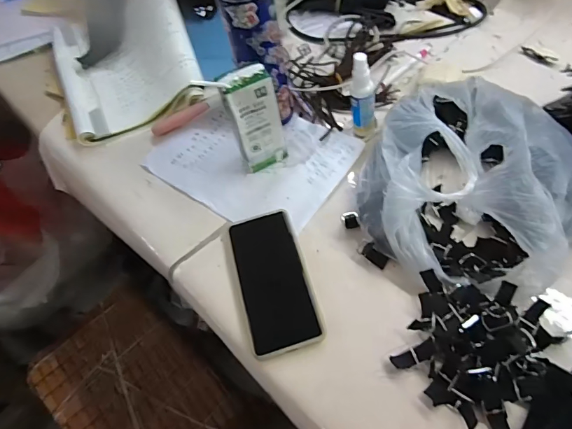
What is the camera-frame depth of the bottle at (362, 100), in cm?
51.5
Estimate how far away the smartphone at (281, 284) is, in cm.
44.7
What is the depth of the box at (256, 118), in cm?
49.4
